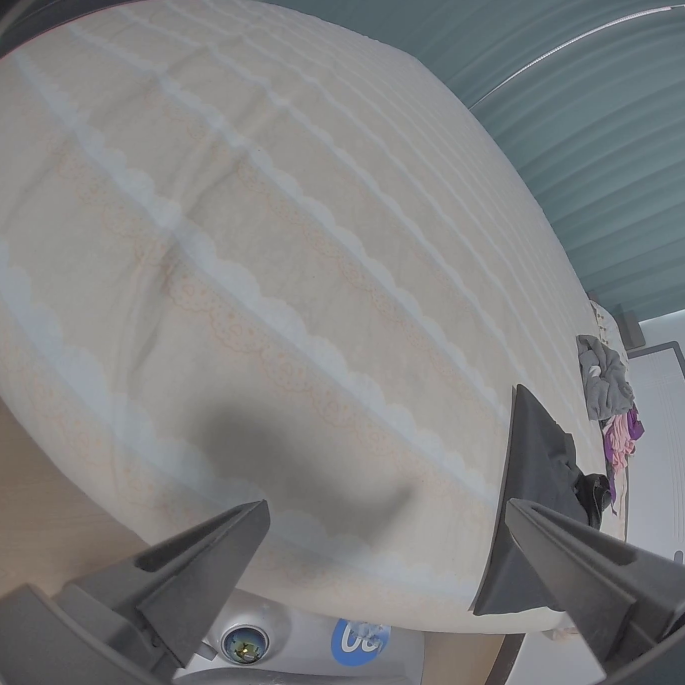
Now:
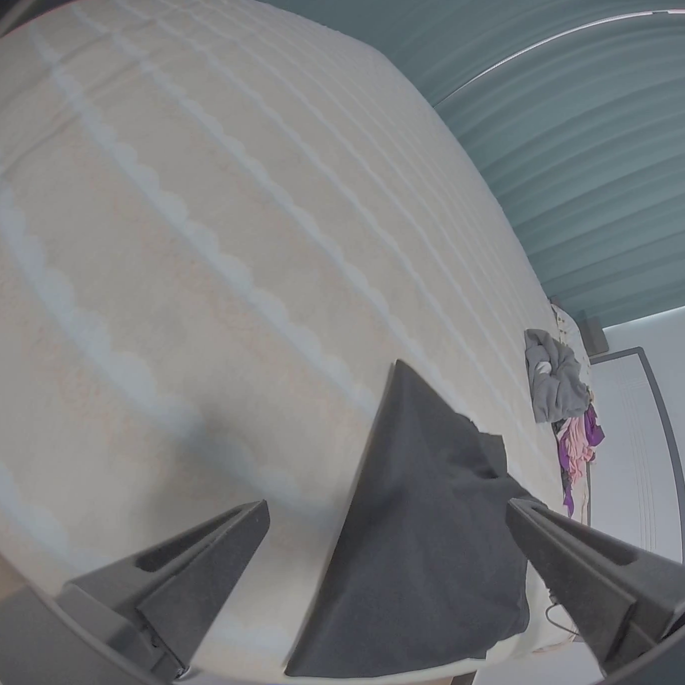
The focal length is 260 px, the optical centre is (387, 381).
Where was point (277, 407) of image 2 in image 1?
[471, 428]
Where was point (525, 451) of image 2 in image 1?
[583, 445]
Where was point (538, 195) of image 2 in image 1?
[573, 193]
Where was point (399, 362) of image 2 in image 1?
[519, 385]
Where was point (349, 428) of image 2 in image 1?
[501, 437]
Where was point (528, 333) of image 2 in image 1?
[579, 339]
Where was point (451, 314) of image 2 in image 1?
[535, 337]
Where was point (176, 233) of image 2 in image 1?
[394, 299]
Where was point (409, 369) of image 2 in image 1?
[527, 391]
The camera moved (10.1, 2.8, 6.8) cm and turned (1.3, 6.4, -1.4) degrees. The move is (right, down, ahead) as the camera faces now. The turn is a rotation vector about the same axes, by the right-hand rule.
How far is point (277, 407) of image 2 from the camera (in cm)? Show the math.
Match in image 1: (471, 428)
Lens distortion: small
Without the rotation = (471, 428) rotated by (-1.3, -6.4, 1.4) degrees = (439, 434)
Parallax in x = 439 − 277 = 162 px
Pixels from centre = 439 − 387 = 52 px
Depth = (focal length × move right − pixels from centre × move ahead) / parallax = (260 × 10.1 − 52 × 6.8) / 162 = (2626 − 353.6) / 162 = 2272.4 / 162 = 14.0 cm
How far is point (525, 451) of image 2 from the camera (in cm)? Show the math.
Match in image 1: (583, 445)
Lens distortion: too large to triangulate
Depth by eye ≈ 39.9 cm
